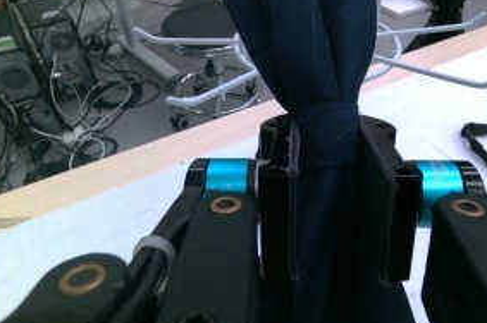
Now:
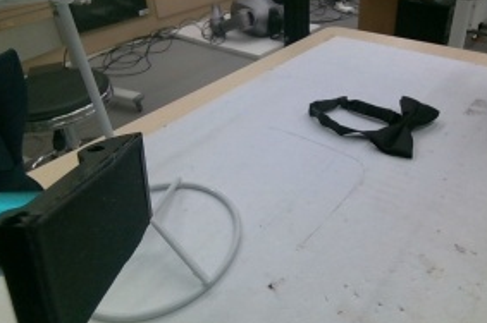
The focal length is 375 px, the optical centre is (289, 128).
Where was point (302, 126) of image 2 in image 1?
[450, 144]
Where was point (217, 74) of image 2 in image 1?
hidden
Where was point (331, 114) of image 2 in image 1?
[483, 140]
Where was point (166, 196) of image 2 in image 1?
hidden
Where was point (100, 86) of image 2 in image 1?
hidden
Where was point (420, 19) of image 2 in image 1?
out of view
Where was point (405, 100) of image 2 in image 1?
out of view
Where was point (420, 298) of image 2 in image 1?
out of view
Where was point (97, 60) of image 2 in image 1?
out of view
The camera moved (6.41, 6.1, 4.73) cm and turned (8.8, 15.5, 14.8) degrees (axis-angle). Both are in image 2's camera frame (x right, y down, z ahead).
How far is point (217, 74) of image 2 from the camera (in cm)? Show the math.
Same point in image 1: hidden, so can't triangulate
Depth ≈ 215.8 cm
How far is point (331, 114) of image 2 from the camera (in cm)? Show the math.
Same point in image 1: (483, 140)
Lens distortion: small
Without the rotation = (483, 140) rotated by (-8.8, -15.5, -14.8) degrees = (373, 161)
Disparity in y = 161 - 114 = 47 px
Pixels from centre = 161 - 128 = 33 px
Depth = (focal length · move down - pixels from centre · move ahead) / disparity = (375 · 6.1 - 33 · 4.73) / 47 = (2287.5 - 156.09) / 47 = 2131.41 / 47 = 45.3 cm
